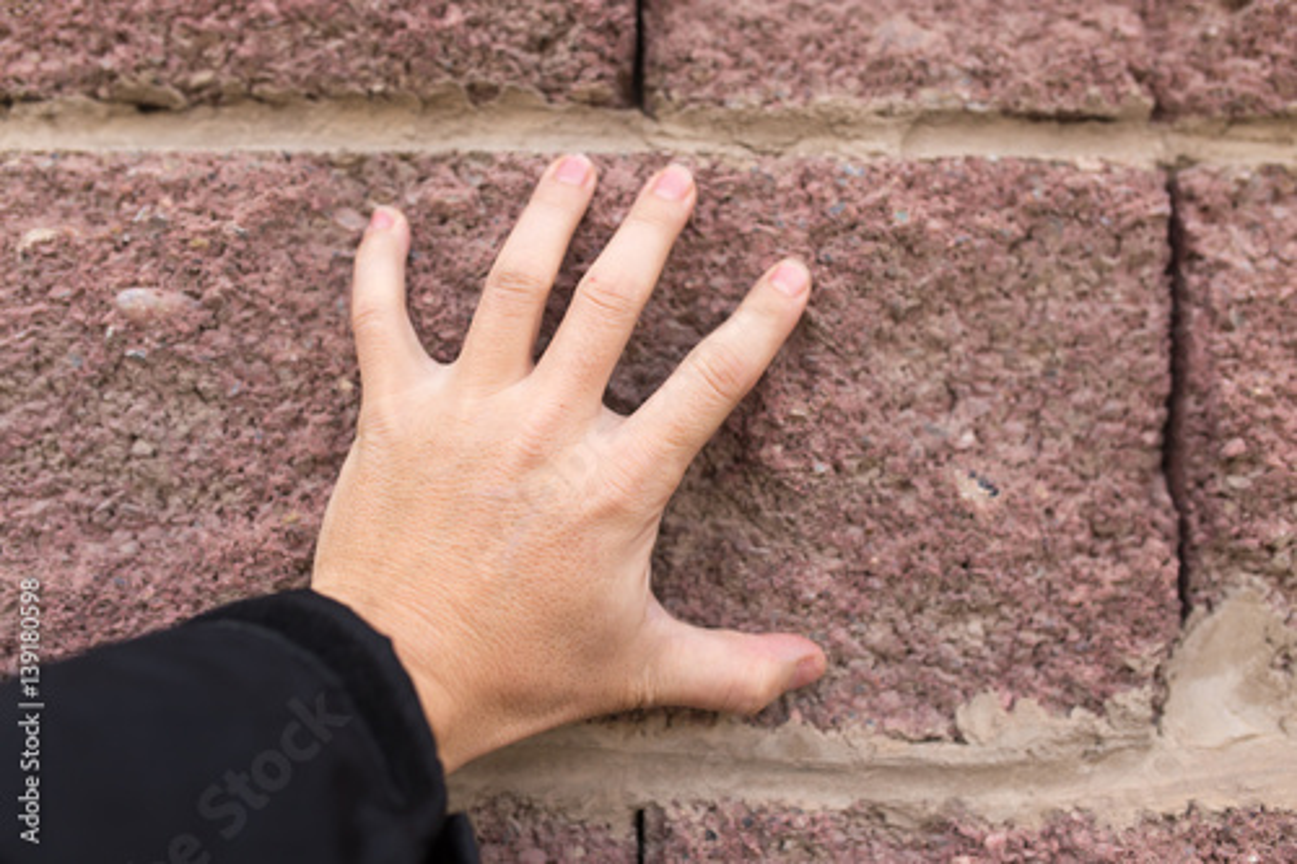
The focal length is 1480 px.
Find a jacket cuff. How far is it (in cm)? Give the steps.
Position in the image: (359, 681)
Opposite edges: (278, 595), (444, 810)
Apparent size = √((444 - 278)² + (810 - 595)²) = 272 px
Real size ≈ 8.3 cm
Distance from the camera = focal length × real size / apparent size = 1480 × 8.3 / 272 = 45.2 cm
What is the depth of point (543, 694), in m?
0.499
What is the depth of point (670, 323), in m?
0.524
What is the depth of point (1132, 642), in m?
0.528
